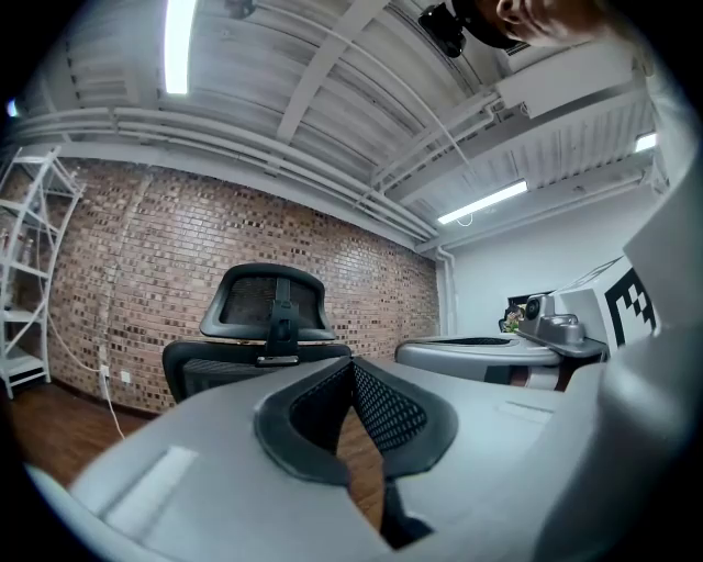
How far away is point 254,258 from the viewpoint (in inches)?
56.01

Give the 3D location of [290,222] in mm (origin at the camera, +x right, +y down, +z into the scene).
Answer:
(-677, -602, 1707)

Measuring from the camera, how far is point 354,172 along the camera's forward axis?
1993 mm

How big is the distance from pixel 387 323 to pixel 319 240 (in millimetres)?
1445

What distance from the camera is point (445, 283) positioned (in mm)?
3214

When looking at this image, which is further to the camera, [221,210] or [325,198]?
[325,198]

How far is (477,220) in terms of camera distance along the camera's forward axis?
219.2cm

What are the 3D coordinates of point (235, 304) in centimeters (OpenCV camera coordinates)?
(-27.6, 6.6, 34.2)

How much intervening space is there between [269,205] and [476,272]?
3.450m

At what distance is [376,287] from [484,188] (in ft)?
7.394

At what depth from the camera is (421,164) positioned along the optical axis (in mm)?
1488

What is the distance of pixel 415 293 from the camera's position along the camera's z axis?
280.7 centimetres

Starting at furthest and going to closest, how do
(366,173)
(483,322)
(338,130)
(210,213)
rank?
(483,322), (366,173), (338,130), (210,213)

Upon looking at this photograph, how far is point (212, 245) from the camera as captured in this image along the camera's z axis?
1210 millimetres

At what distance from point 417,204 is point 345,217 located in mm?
1293

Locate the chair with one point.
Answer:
(265, 329)

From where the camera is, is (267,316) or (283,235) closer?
(267,316)

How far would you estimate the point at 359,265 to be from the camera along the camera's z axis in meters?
2.169
